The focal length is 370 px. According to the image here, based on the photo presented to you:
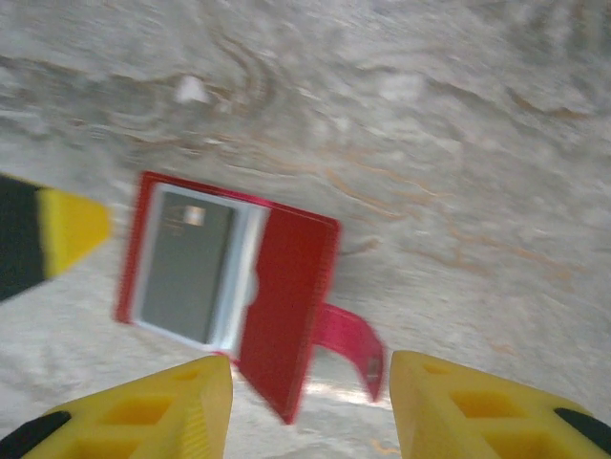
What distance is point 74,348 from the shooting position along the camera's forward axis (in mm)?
273

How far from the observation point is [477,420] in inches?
2.38

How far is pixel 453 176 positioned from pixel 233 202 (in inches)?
5.01

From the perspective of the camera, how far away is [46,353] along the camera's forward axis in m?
0.281

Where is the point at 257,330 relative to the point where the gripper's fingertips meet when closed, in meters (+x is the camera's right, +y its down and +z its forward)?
(-0.029, 0.021, 0.116)

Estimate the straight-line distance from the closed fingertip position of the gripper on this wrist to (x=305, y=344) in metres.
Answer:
0.090

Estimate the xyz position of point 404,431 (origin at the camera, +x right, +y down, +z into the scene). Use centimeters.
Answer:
(2.2, 4.5, 8.3)

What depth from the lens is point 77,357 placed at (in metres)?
0.272

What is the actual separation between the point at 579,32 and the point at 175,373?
0.757ft

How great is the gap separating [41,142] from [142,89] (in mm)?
96

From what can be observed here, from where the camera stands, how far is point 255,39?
229 mm

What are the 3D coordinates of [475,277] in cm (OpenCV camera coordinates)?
(9.0, 2.5, 19.7)

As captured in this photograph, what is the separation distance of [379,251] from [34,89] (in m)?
0.281

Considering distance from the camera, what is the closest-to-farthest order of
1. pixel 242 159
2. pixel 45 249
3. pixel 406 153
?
1. pixel 45 249
2. pixel 406 153
3. pixel 242 159

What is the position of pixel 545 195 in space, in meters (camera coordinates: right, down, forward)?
(0.121, -0.017, 0.188)

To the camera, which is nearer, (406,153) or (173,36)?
(406,153)

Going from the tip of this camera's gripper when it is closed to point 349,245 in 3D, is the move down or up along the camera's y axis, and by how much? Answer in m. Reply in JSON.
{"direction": "up", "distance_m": 0.027}

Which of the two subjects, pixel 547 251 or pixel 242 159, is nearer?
pixel 547 251

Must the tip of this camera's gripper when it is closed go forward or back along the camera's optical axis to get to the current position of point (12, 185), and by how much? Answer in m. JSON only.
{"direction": "forward", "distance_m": 0.039}

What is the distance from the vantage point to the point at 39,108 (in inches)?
10.91

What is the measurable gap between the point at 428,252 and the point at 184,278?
0.146 m

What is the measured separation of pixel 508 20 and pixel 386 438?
0.773ft

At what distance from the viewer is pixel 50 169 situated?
276mm

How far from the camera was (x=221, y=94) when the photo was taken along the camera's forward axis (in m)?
0.236

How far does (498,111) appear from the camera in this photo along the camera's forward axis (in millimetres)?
193

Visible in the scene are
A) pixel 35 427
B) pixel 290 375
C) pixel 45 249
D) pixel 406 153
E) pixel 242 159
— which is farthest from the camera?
pixel 242 159
